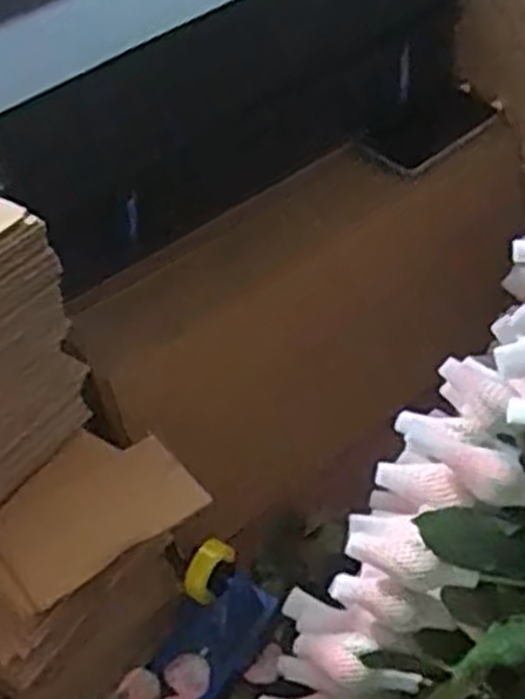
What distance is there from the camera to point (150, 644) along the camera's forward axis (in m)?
0.720

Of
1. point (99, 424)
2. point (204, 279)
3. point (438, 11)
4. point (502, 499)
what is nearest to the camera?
point (502, 499)

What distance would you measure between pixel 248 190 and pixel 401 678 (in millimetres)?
497

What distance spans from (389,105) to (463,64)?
0.369ft

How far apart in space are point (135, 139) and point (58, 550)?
34.6 cm

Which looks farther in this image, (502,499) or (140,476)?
(140,476)

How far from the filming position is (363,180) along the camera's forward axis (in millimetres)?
904

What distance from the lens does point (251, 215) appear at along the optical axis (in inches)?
35.09

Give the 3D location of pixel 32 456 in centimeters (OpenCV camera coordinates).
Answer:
(-17.6, 8.2, 67.6)

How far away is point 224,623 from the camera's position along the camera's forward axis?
74.2 centimetres

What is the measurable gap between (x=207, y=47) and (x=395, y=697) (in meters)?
0.517

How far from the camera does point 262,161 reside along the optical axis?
870 millimetres

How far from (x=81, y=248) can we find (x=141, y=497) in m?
0.268

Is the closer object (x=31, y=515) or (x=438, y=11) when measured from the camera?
(x=31, y=515)

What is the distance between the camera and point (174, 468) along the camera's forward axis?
0.687 meters

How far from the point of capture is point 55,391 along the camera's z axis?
0.675m

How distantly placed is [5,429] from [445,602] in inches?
13.02

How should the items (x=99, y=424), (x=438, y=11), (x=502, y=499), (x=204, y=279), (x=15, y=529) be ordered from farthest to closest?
(x=438, y=11) > (x=204, y=279) > (x=99, y=424) > (x=15, y=529) > (x=502, y=499)

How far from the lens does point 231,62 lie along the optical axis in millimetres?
751

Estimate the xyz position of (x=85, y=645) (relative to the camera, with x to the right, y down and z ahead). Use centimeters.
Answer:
(-13.0, 21.7, 65.2)

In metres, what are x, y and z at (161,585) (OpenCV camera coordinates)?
(-0.081, 0.189, 0.710)

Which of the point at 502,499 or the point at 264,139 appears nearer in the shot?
the point at 502,499

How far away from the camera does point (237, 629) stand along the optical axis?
0.743 m
